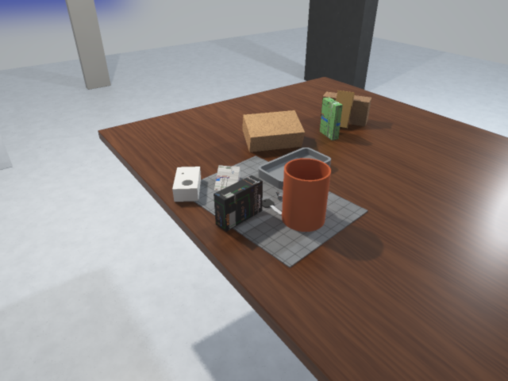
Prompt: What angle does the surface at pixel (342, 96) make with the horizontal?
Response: 64 degrees

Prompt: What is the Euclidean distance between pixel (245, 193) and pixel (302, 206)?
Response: 102 millimeters

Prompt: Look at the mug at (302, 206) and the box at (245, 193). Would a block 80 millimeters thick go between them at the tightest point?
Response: no

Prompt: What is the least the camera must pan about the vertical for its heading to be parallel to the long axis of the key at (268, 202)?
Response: 35 degrees

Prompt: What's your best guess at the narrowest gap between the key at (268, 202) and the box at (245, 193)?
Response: 12 millimeters

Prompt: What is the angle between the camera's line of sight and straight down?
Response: 57 degrees

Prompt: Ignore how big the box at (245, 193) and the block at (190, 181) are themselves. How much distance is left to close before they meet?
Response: 85 millimeters

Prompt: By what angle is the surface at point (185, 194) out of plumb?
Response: 0 degrees

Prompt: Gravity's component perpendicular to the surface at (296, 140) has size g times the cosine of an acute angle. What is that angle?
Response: 73 degrees

